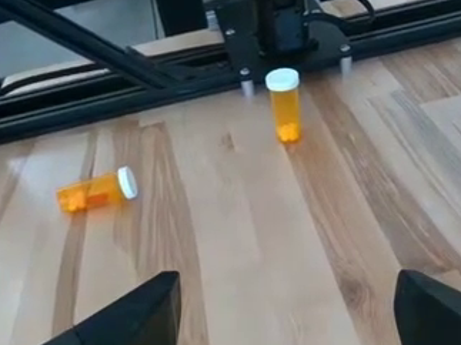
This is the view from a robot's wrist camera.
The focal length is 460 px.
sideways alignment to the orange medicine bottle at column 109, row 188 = 12.9 centimeters left
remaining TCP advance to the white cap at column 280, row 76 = 31.0 centimeters
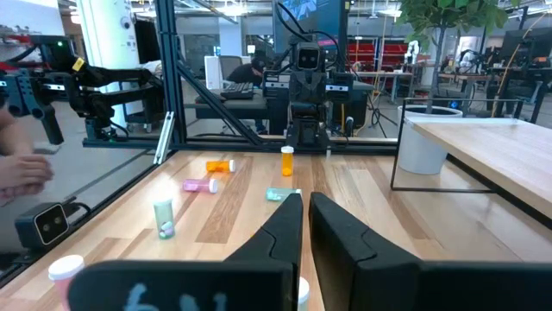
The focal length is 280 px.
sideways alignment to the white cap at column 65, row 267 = 22.6 centimeters left
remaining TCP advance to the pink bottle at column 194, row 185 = 36.0 centimeters
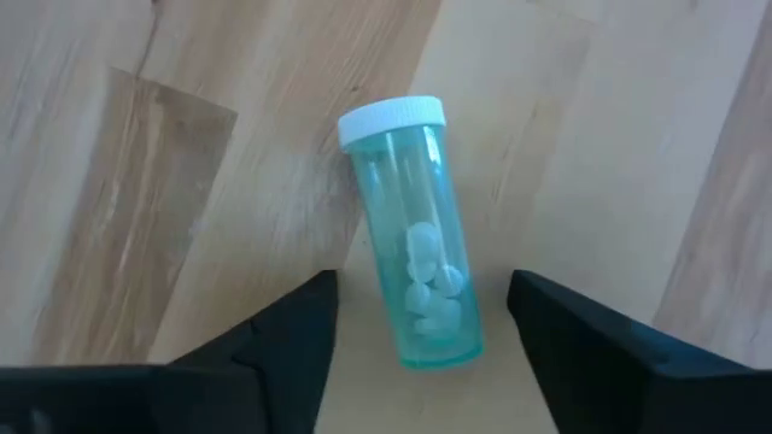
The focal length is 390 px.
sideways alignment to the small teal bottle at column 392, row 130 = 0.9 centimeters left
